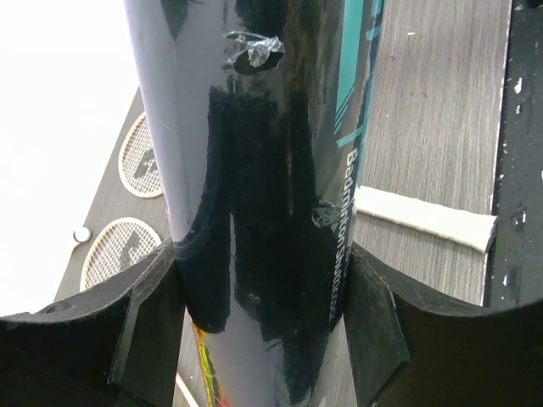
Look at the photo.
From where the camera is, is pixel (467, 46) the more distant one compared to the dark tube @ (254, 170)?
yes
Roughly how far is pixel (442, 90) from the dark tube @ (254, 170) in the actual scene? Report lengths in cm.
My estimate is 34.1 centimeters.
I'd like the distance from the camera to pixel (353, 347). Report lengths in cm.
The camera is 11.9 centimeters from pixel (353, 347).
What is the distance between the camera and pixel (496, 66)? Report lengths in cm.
Roughly 32.3 centimeters from the viewpoint.
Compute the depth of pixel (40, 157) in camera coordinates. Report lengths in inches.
Close to 25.1 inches.
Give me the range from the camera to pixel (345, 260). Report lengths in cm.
It's about 11.4 centimeters away.
